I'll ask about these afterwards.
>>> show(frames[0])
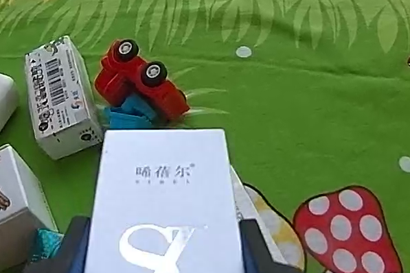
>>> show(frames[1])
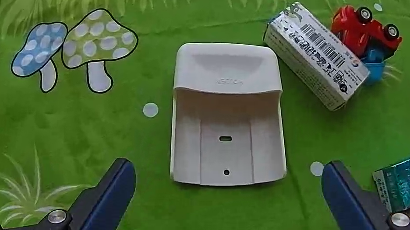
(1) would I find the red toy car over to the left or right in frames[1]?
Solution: right
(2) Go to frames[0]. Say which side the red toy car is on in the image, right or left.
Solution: left
